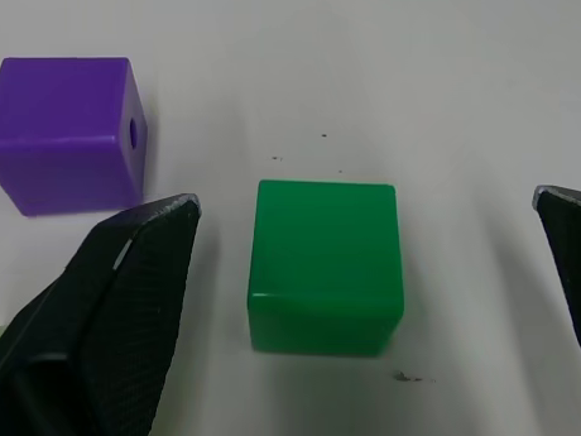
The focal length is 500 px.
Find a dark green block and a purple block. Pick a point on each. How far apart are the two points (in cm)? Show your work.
Dark green block: at (327, 263), depth: about 9.9 cm
Purple block: at (61, 135), depth: about 11.3 cm
Difference in the image plane: about 6.6 cm
Depth difference = 11.3 - 9.9 = 1.4 cm
Total distance = sqrt(difference in the image plane^2 + depth difference^2) = sqrt(6.6^2 + 1.4^2) = 6.7 cm
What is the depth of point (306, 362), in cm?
11.7
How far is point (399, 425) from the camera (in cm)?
11.1
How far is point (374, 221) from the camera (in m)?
0.105
